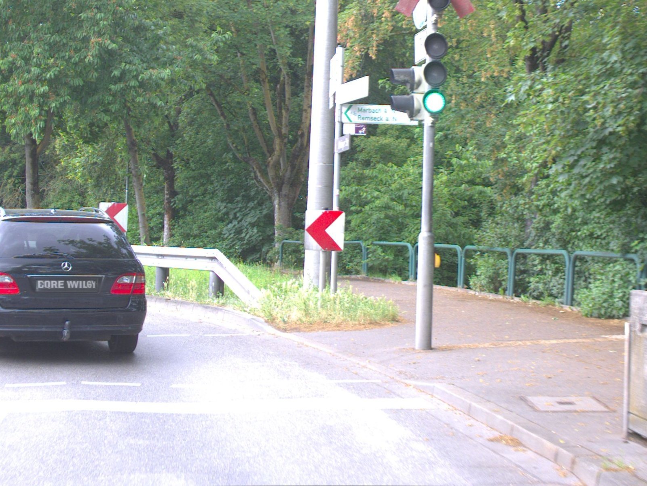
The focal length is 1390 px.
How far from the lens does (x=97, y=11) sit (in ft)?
90.2

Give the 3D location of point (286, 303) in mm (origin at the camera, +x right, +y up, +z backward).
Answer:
(-465, -747, -17238)

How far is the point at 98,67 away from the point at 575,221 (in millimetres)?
11082

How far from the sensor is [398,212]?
3328 centimetres

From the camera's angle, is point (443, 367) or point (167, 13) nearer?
point (443, 367)

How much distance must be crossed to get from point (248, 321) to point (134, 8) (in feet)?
45.4

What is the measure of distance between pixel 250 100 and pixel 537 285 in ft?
67.8

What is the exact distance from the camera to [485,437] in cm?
954

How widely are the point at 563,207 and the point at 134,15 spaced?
35.0ft

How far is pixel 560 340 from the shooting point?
1504cm

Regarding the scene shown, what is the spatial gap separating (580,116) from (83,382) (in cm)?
865

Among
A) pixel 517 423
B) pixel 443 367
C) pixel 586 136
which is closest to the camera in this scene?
pixel 517 423

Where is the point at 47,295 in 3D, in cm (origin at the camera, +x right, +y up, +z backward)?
(-242, -46, -1215)

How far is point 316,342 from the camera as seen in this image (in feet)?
49.2

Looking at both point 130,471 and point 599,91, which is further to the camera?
point 599,91

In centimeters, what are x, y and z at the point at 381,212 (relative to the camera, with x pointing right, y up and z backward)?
(144, 74, -3461)

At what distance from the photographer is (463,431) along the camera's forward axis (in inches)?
387

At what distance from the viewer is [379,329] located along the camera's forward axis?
16184mm

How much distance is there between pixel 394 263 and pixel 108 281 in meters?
19.9

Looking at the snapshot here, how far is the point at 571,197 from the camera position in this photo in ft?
71.7

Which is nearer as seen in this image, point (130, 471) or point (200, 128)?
point (130, 471)

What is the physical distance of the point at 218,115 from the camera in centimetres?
4415

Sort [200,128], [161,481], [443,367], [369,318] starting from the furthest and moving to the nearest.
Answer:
1. [200,128]
2. [369,318]
3. [443,367]
4. [161,481]
